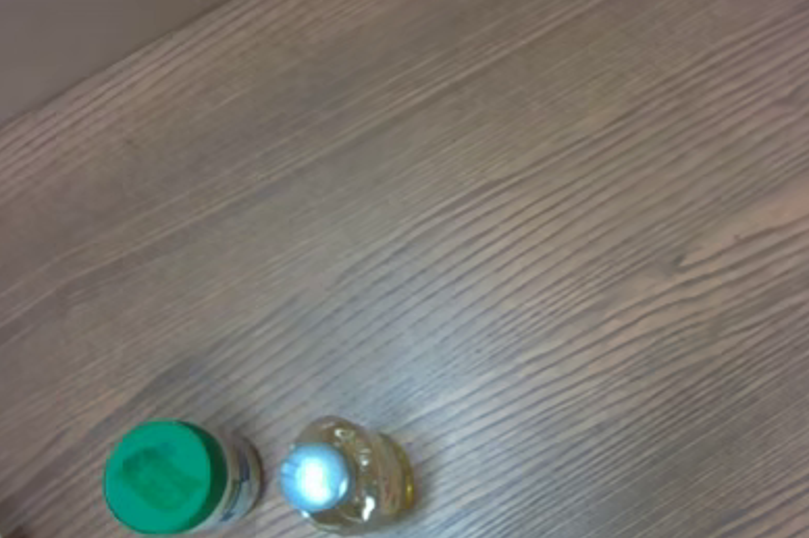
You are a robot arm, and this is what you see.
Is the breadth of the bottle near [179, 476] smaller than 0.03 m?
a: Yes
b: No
b: No
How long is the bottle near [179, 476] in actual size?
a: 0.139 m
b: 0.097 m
b: 0.097 m
